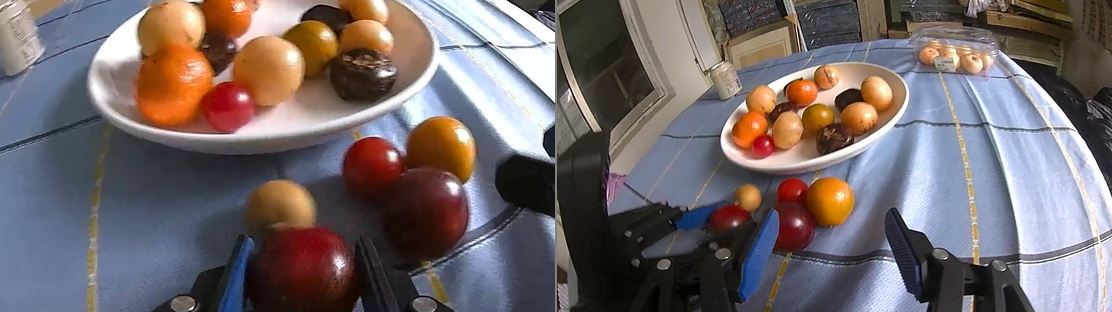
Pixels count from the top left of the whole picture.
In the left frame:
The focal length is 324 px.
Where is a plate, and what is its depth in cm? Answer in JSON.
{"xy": [261, 135], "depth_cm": 13.4}
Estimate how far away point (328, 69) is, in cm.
21.4
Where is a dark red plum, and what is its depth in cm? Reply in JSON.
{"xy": [303, 277], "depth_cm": 9.6}
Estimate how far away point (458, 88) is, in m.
0.222
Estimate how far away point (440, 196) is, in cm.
11.9
